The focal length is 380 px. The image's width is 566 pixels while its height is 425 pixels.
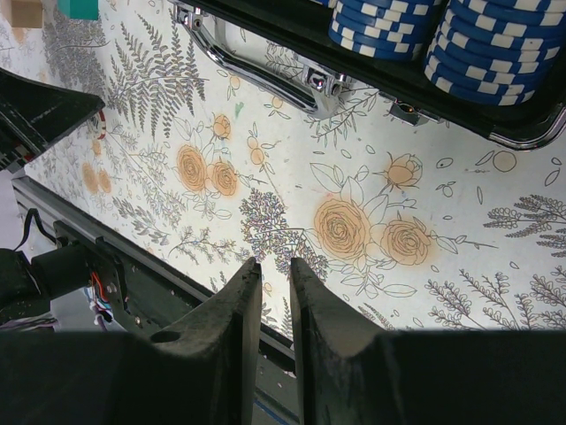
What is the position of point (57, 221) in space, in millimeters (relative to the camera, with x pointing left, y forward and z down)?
(336, 562, 14)

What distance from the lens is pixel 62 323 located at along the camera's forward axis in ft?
2.228

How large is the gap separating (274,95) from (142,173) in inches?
7.77

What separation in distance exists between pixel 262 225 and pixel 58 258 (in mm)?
356

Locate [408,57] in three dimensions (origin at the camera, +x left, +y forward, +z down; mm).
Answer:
(-48, 148, -60)

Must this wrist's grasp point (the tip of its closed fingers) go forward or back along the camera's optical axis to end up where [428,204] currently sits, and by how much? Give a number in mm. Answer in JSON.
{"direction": "forward", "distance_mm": 47}

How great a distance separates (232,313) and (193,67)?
0.241 meters

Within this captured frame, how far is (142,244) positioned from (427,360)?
42.6 cm

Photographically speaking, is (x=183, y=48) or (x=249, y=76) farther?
(x=183, y=48)

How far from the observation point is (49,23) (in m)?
0.417

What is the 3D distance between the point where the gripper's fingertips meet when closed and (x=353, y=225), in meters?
0.093

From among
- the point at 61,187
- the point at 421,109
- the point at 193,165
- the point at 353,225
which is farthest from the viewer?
the point at 61,187

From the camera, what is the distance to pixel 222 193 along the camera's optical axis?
30.2 centimetres

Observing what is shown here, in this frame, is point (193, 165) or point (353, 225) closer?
point (353, 225)

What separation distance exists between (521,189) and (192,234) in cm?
26.2

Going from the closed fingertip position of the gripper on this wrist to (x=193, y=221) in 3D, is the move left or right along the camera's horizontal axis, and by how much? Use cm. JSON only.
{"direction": "left", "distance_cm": 7.7}

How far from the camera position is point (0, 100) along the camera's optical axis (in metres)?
0.301

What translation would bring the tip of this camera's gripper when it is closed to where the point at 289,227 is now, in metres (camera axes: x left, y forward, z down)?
(-0.007, 0.116, -0.009)

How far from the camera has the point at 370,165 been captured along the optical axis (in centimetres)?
21.1

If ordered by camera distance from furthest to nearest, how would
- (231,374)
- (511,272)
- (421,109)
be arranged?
(511,272) → (421,109) → (231,374)

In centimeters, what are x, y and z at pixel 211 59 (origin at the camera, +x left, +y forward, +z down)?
(4.7, 25.4, -10.1)

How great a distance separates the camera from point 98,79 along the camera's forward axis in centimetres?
38.1

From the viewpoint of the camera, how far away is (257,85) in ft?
0.788

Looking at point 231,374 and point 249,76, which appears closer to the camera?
point 231,374

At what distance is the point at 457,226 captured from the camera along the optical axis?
18.9cm

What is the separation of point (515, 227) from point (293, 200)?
0.424 ft

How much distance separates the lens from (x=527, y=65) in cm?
12.0
